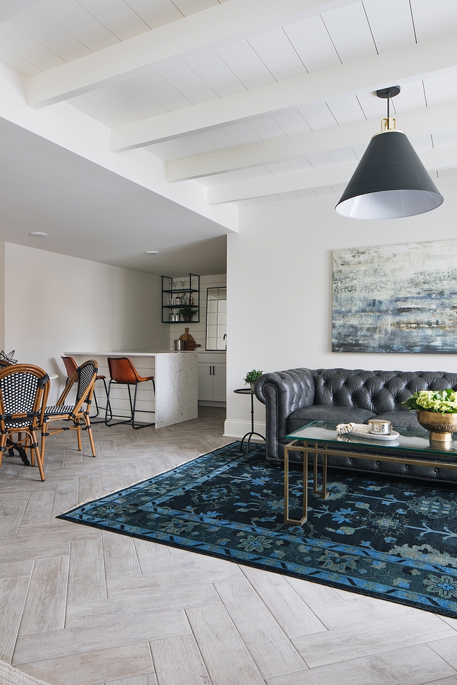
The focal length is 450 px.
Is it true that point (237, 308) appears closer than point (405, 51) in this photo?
No

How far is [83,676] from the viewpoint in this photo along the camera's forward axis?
4.89 ft

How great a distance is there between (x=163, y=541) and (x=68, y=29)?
278cm

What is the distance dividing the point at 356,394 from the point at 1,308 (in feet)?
15.6

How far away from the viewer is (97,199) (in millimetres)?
4246

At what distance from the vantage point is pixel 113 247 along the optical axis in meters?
6.37

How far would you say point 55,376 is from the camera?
4645 mm

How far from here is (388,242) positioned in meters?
4.62

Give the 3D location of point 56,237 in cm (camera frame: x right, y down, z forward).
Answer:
(-222, -135, 579)

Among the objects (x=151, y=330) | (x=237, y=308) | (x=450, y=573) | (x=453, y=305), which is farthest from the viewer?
(x=151, y=330)

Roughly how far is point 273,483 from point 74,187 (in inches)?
118

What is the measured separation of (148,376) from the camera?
618 centimetres

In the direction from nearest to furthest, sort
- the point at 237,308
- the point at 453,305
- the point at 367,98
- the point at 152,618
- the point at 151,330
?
the point at 152,618 < the point at 367,98 < the point at 453,305 < the point at 237,308 < the point at 151,330

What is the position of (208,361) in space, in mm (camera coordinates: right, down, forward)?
(-362, 350, 8250)

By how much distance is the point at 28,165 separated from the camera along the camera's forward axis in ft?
11.2

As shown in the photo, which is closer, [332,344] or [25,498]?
[25,498]

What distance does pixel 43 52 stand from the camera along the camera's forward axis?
253cm

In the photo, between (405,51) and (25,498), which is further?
(25,498)

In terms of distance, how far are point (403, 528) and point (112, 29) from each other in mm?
3206

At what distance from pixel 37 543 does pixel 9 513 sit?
22.7 inches

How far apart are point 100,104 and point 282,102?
1.27 meters

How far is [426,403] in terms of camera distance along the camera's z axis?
2.64 meters

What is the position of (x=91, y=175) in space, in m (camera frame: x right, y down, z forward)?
(-1.10, -1.34, 3.61)
